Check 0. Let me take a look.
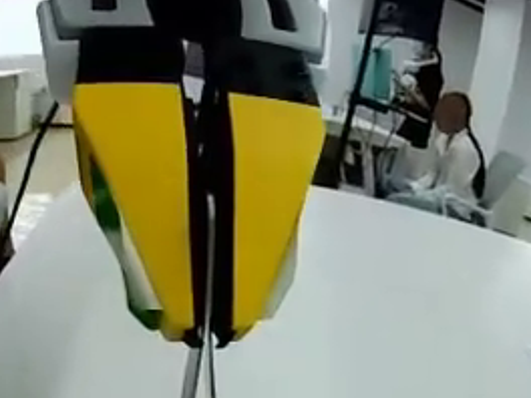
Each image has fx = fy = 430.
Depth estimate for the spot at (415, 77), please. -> I'd estimate 1.97 metres.
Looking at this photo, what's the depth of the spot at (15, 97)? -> Maybe 3.42 metres.
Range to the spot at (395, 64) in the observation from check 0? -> Depth: 1.90 metres.
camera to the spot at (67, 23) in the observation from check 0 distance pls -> Roughly 0.09 metres from the viewpoint.
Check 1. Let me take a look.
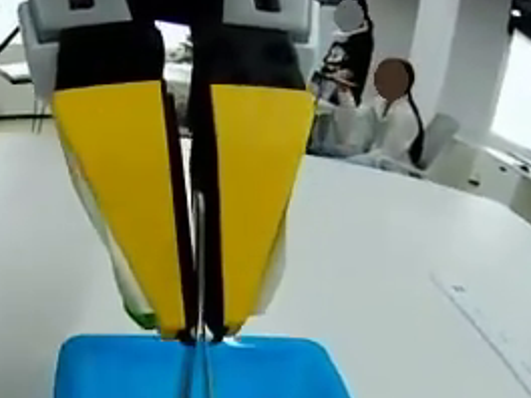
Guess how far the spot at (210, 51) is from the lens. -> About 0.09 metres from the camera.
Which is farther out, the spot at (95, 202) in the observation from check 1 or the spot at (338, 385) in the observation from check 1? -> the spot at (338, 385) in the observation from check 1
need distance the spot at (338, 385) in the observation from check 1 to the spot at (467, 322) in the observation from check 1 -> 0.26 metres
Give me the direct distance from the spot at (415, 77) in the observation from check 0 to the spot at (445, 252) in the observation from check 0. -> Approximately 1.56 metres.
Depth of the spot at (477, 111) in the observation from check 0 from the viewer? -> The depth is 3.87 metres.
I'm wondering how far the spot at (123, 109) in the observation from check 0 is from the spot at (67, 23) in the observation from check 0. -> About 0.03 metres, straight-line.
